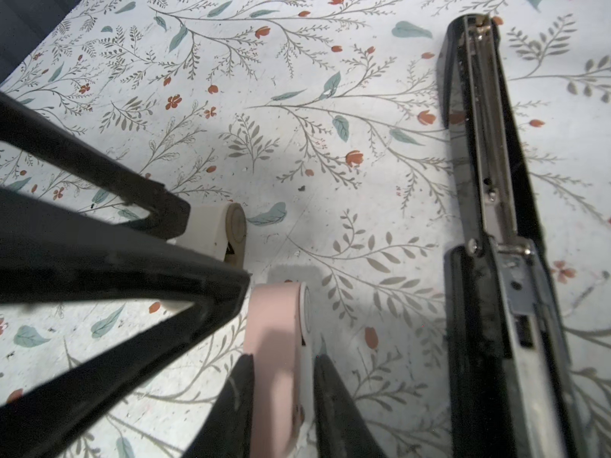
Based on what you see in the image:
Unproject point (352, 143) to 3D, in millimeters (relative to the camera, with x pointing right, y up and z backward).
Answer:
(31, 55, -177)

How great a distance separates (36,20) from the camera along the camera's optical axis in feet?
1.118

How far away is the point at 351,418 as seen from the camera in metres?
0.066

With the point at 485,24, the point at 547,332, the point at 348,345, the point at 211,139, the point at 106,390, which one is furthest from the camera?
the point at 211,139

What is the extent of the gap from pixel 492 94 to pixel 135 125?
266 millimetres

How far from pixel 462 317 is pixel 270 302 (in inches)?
3.43

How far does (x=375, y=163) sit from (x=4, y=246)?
168 mm

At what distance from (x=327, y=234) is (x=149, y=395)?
0.130m

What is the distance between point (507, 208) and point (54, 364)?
0.865 feet

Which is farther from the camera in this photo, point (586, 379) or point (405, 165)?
point (405, 165)

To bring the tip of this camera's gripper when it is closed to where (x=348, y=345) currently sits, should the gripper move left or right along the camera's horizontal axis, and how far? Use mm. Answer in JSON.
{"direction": "right", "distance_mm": 30}

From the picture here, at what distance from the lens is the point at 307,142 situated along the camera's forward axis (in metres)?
0.184

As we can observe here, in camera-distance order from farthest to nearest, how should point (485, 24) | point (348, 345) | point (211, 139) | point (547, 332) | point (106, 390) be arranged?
point (211, 139)
point (485, 24)
point (348, 345)
point (547, 332)
point (106, 390)

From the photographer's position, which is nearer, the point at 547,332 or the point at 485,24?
the point at 547,332

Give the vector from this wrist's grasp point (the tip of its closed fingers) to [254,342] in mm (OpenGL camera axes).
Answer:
(-13, 4, -11)

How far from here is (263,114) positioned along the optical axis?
201 mm

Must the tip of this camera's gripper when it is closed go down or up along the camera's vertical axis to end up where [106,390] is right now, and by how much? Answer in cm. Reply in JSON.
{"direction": "up", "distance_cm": 1.6}

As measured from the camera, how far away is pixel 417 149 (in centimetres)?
16.8

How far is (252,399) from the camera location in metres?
0.089

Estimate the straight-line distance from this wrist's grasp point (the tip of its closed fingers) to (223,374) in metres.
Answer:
0.060

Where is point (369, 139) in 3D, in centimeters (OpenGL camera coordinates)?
(4.2, 5.7, -17.6)

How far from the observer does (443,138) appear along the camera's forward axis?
0.551 ft

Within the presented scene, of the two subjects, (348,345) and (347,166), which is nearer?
(348,345)

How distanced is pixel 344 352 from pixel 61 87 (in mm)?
388

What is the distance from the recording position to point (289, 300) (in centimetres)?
11.4

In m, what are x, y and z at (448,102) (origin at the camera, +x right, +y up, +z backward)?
(0.088, 0.074, -0.166)

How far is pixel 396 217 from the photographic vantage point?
0.154 m
